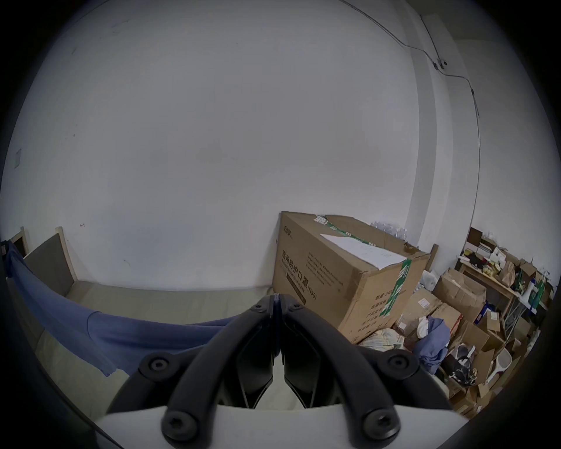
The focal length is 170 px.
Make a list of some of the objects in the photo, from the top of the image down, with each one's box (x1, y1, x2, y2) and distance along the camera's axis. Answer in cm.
large cardboard box: [273, 212, 430, 343]; 41.4 cm
clear plastic bag: [370, 221, 406, 241]; 137.2 cm
white paper sheet: [321, 234, 406, 270]; 46.6 cm

